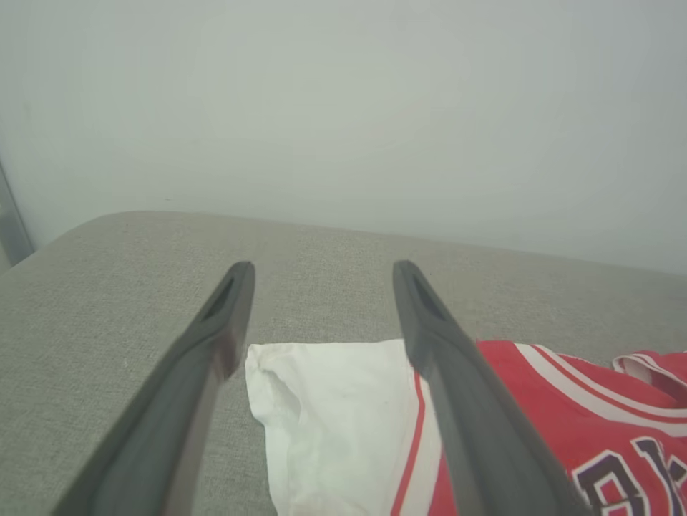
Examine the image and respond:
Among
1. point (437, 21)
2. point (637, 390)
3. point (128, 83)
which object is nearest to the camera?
point (637, 390)

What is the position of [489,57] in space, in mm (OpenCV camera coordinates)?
(203, -280, 479)

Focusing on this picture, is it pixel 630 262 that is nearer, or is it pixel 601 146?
pixel 601 146

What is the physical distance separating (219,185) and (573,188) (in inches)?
23.49

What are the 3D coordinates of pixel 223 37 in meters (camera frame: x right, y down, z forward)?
(-0.174, -0.319, 0.486)

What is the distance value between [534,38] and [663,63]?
0.19 m

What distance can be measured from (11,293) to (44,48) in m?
0.45

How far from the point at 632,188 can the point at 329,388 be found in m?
0.61

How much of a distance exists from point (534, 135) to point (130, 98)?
0.64m

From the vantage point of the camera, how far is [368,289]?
13.48 inches

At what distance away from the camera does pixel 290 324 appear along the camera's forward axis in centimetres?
29.2

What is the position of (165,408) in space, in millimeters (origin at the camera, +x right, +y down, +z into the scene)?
(-32, 27, 61)

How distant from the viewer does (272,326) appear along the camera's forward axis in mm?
288

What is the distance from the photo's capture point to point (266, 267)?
0.36m

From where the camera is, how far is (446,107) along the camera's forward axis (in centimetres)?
51.6

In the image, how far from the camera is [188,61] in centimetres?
50.6

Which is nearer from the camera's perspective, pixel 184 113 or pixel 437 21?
pixel 437 21

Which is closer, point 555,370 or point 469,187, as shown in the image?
point 555,370

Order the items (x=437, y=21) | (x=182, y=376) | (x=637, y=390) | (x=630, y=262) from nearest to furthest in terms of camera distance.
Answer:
1. (x=182, y=376)
2. (x=637, y=390)
3. (x=437, y=21)
4. (x=630, y=262)

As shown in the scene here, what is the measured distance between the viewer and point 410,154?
0.56 m

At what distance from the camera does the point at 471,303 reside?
0.34 m

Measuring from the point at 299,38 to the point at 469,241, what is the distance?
428mm

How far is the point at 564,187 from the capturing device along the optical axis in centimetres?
56.9
